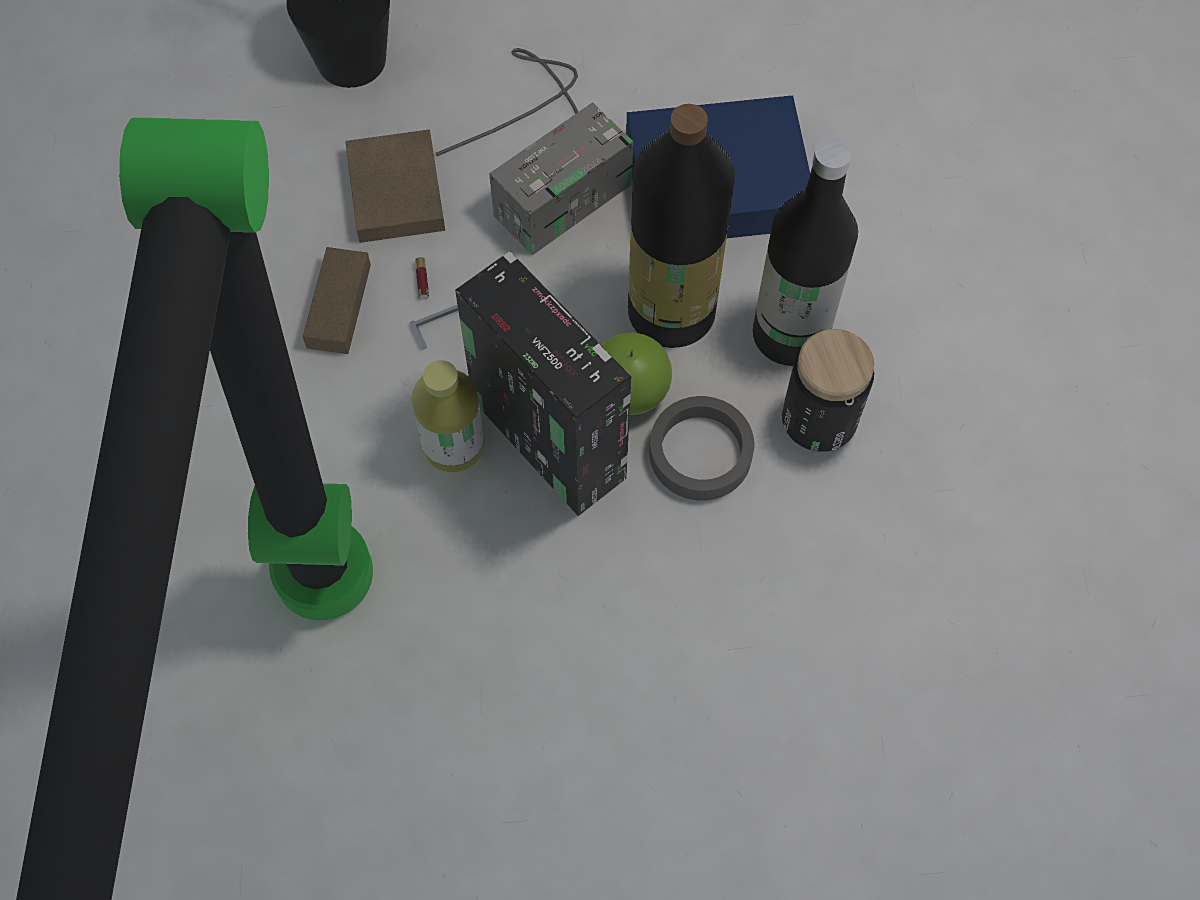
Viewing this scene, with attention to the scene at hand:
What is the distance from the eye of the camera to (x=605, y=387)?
1283 millimetres

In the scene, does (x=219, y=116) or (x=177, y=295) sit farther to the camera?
(x=219, y=116)

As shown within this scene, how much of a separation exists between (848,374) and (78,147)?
842 millimetres

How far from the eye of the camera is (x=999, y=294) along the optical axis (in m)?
1.56

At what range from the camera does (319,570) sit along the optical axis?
1357 mm

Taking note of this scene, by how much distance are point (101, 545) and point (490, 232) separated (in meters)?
0.76

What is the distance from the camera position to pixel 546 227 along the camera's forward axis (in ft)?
5.11

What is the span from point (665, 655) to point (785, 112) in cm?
58.0

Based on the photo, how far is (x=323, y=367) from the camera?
5.012 feet

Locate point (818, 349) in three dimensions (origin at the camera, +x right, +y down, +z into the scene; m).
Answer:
(0.196, -0.090, 1.401)

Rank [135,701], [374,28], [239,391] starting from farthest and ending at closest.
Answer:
1. [374,28]
2. [239,391]
3. [135,701]

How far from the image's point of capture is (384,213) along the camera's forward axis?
5.162ft

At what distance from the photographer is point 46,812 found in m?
0.90

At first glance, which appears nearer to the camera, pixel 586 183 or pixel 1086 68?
pixel 586 183

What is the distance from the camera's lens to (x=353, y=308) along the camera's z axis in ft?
5.01

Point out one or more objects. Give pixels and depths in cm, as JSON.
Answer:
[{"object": "box", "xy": [562, 178], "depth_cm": 152.9}]

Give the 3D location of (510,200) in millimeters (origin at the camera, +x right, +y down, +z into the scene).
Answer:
(-88, -244, 1531)

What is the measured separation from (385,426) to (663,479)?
273 mm
